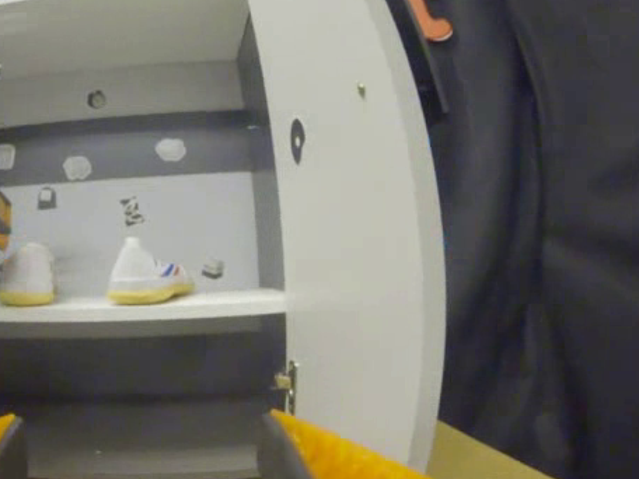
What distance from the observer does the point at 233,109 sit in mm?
763

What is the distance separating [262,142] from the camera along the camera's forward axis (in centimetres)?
62.9

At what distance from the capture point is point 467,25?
107.5 cm

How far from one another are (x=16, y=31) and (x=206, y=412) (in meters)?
0.707

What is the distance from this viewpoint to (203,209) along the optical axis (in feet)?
2.407

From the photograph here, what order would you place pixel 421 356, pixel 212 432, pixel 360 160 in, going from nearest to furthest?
pixel 421 356, pixel 360 160, pixel 212 432

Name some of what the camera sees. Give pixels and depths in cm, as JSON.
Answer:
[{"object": "shelf", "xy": [112, 310], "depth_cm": 41.1}]

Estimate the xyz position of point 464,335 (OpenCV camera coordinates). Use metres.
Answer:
(0.381, 0.259, 1.071)

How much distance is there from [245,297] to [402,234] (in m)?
0.289

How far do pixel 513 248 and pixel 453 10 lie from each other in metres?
0.715

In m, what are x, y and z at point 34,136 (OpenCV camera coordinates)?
(-0.488, -0.215, 0.652)

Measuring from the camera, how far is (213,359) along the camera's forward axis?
0.671 meters

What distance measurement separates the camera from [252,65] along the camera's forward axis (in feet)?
1.986

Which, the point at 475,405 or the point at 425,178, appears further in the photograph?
the point at 475,405

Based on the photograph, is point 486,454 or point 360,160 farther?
point 486,454

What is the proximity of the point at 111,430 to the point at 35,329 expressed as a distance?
0.836 ft

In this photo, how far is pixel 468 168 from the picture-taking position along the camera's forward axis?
1.053 metres

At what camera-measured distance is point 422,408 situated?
211mm
